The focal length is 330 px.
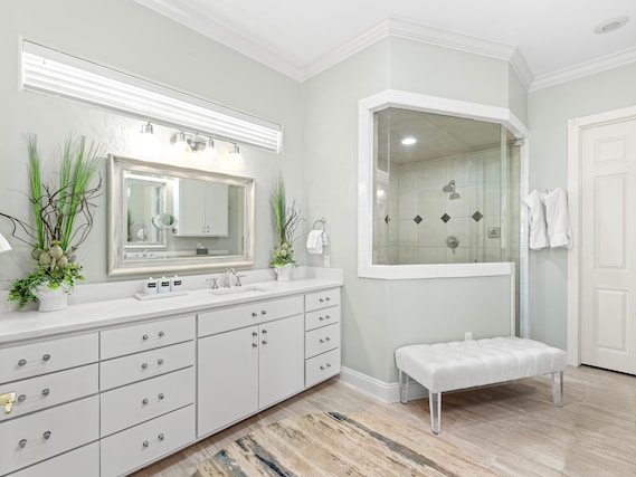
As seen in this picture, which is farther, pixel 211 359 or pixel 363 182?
pixel 363 182

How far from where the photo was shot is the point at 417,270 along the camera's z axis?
9.04ft

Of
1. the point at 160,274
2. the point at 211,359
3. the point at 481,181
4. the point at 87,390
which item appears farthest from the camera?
the point at 481,181

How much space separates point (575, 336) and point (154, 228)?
399 cm

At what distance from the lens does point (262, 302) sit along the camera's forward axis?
2351mm

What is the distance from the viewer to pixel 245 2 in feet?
8.12

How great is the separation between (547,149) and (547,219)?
0.76m

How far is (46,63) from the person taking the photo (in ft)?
6.45

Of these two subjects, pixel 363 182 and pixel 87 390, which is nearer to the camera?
pixel 87 390

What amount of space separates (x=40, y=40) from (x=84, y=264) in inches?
51.7

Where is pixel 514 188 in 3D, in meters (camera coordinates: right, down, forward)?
(2.09, -0.53, 3.52)

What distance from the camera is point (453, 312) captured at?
2836 millimetres

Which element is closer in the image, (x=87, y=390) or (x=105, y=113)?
(x=87, y=390)

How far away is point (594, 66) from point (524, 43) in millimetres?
894

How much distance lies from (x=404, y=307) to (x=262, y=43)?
2589 mm

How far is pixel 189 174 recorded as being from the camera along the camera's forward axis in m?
2.57

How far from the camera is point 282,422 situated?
1542 millimetres

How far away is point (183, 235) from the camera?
2571 mm

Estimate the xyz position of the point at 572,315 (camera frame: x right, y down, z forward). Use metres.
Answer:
(2.56, 0.77, 3.32)

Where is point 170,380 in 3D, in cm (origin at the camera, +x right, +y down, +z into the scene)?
(-82, 79, 187)

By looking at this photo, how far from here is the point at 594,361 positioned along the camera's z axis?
10.7 feet

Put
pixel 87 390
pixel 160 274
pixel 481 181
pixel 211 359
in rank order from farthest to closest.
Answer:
1. pixel 481 181
2. pixel 160 274
3. pixel 211 359
4. pixel 87 390

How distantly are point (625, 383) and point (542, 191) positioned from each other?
191 cm
